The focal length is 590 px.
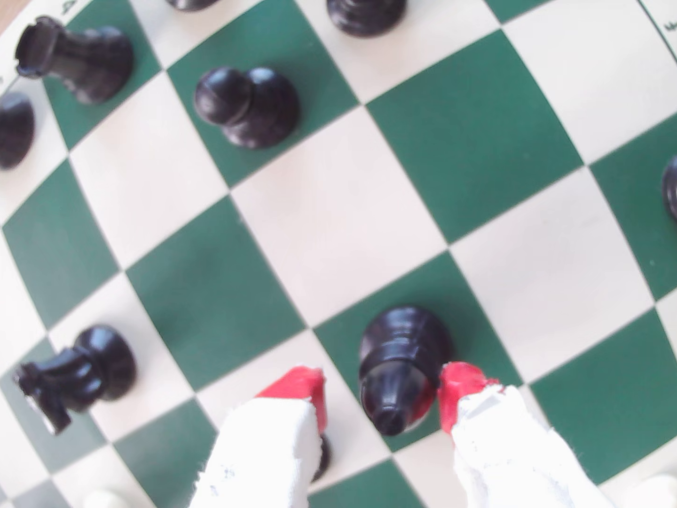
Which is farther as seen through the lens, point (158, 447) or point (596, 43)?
point (158, 447)

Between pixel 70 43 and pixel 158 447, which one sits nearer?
pixel 70 43

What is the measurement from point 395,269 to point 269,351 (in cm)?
3.6

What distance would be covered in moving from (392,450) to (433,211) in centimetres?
5.8

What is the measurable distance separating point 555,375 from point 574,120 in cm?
5.9

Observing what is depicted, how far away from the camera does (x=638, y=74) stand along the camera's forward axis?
11.4 cm

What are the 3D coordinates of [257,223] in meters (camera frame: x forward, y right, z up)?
(0.133, -0.019, 0.007)

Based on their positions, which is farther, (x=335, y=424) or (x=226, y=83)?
(x=335, y=424)

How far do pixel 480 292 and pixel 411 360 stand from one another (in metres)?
0.030

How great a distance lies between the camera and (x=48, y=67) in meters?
0.109

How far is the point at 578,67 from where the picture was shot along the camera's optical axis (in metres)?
0.117

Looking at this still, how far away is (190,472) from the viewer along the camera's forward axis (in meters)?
0.143

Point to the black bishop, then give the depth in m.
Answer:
(396, 364), 0.100 m

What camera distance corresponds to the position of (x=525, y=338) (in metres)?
0.125

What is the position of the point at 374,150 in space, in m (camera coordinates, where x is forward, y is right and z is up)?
(0.127, 0.008, 0.023)

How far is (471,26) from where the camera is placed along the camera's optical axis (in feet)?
0.393

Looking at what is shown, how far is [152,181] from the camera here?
13.6 centimetres

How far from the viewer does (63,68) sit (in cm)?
11.4
